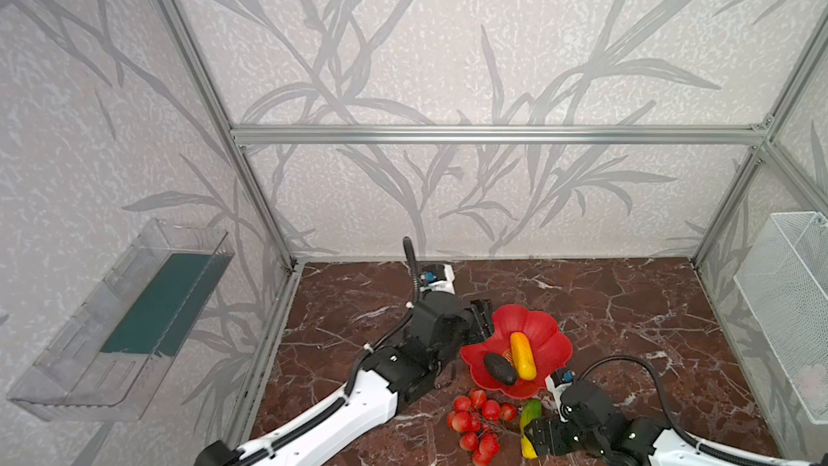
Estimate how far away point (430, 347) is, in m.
0.594
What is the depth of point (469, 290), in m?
1.170
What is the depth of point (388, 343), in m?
0.631
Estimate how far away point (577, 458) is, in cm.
88.4
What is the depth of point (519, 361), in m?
0.981
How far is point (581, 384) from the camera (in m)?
0.694
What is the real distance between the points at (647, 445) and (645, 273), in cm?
71.9
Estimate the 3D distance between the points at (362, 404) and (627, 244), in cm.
97.9
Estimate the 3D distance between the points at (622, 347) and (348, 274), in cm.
76.0
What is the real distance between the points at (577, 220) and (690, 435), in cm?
73.2
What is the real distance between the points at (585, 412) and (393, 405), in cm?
29.2
